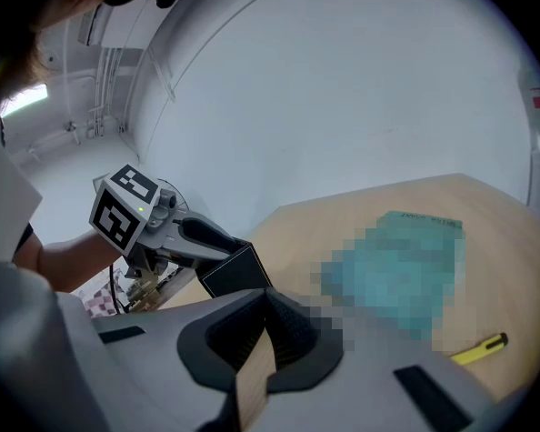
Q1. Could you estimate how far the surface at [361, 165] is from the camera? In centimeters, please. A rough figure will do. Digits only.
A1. 55

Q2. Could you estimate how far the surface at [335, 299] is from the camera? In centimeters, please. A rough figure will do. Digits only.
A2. 17

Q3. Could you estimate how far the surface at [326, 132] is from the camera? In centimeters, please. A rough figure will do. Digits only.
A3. 56

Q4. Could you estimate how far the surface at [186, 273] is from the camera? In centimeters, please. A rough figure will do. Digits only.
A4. 209

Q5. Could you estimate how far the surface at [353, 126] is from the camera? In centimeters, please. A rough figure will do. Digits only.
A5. 50

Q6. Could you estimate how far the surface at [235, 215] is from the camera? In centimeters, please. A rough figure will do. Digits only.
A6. 110

